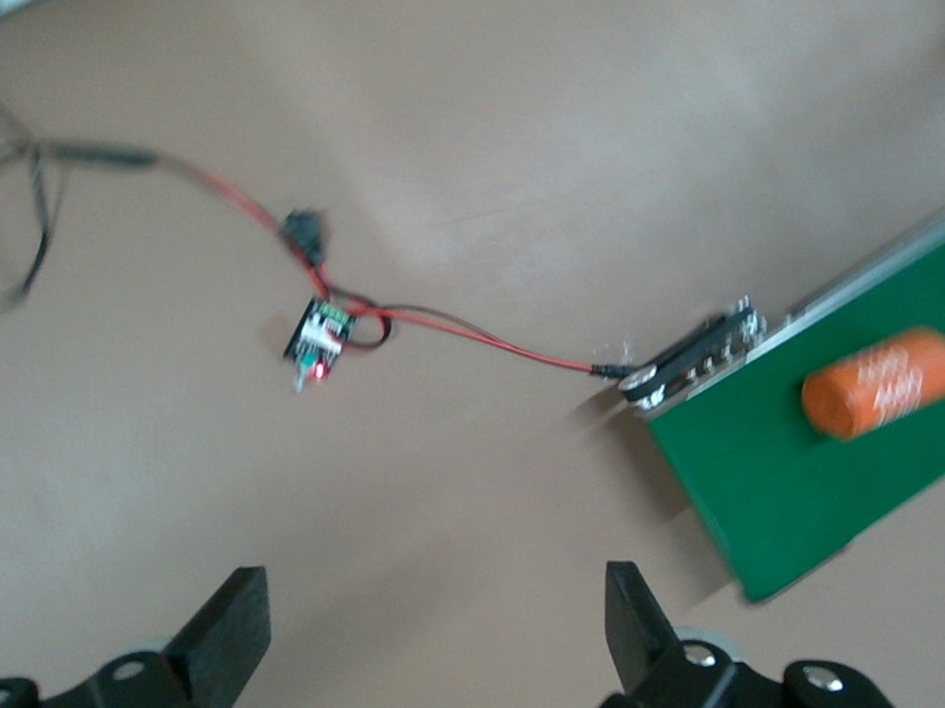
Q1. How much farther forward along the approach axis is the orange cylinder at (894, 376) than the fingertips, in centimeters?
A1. The forward distance from the fingertips along the tool axis to the orange cylinder at (894, 376) is 21.5 centimeters.

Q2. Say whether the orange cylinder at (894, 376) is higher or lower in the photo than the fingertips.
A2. In the photo, the orange cylinder at (894, 376) appears higher than the fingertips.

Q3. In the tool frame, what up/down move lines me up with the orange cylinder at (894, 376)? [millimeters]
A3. The up/down move of the end effector in its own frame that lines it up with the orange cylinder at (894, 376) is 33 millimeters up.

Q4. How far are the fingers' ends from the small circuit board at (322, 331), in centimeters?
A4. Straight-line range from the fingertips to the small circuit board at (322, 331): 27.8 centimeters.

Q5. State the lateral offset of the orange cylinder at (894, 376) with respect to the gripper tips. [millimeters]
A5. The horizontal offset in the image from the tool tip to the orange cylinder at (894, 376) is 286 millimeters right.

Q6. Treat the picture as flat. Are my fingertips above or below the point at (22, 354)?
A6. The fingertips appear below the point at (22, 354) in the picture.

